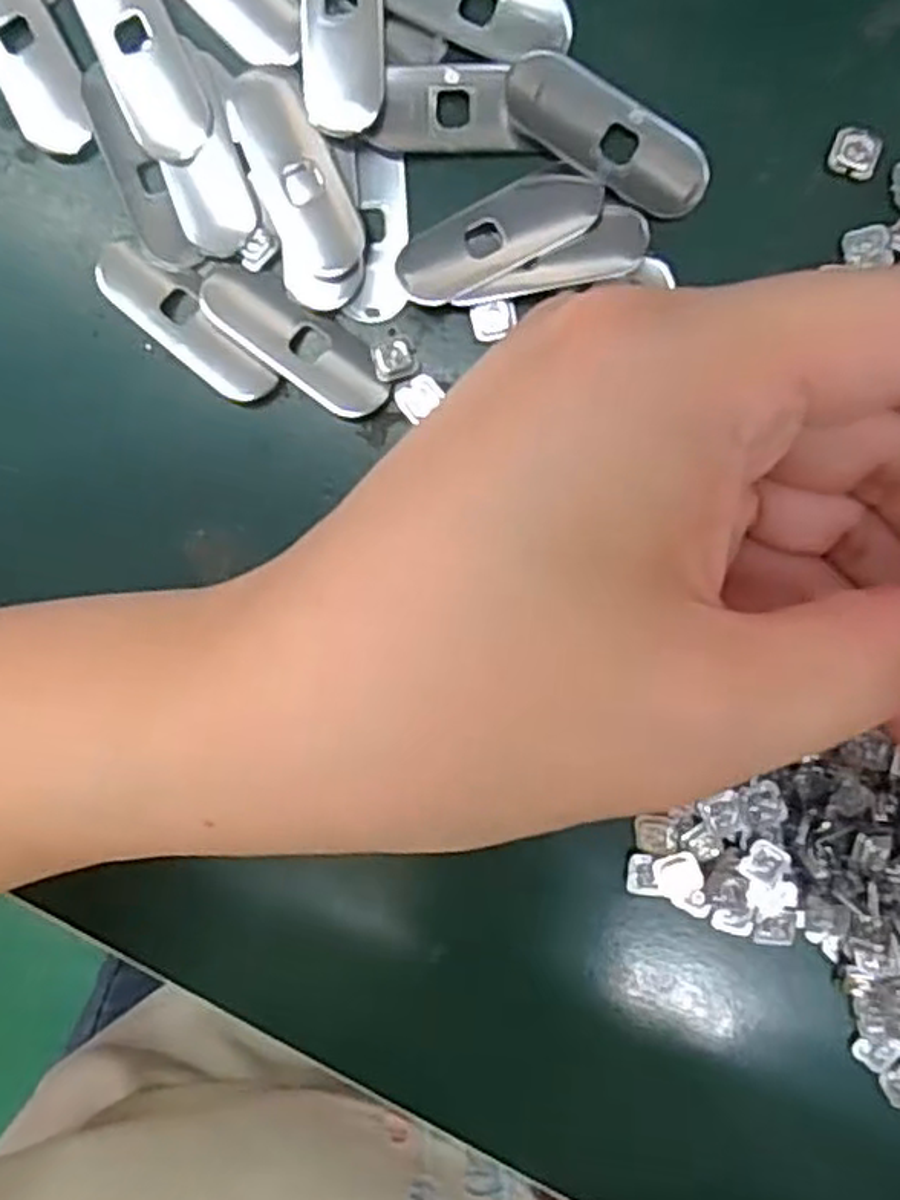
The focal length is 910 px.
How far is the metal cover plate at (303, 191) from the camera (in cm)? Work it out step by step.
Edge pixels: (258, 70), (343, 306)
Physical size: about 5.9 cm
Size in the image = sqrt((343 - 258)^2 + (306 - 70)^2) = 251 px
Distance from the camera = focal length * physical size / size in the image = 910 * 5.9 / 251 = 21.4 cm
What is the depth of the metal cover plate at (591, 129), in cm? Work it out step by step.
Edge pixels: (508, 71), (703, 196)
Physical size: about 5.3 cm
Size in the image = sqrt((703 - 508)^2 + (196 - 71)^2) = 232 px
Distance from the camera = focal length * physical size / size in the image = 910 * 5.3 / 232 = 20.8 cm
